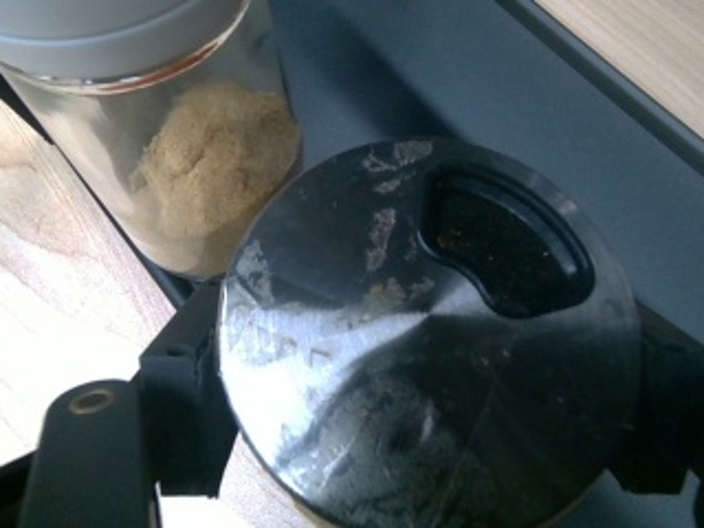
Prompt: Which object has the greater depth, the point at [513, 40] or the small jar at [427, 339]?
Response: Probably the point at [513, 40].

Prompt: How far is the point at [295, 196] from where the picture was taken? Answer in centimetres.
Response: Somewhere near 7.6 centimetres.

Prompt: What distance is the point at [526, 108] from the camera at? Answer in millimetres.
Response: It's roughly 236 millimetres from the lens.

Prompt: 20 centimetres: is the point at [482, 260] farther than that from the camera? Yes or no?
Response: No

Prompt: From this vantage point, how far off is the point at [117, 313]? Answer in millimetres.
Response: Close to 207 millimetres.

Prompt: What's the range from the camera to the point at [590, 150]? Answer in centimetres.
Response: Roughly 22.9 centimetres.

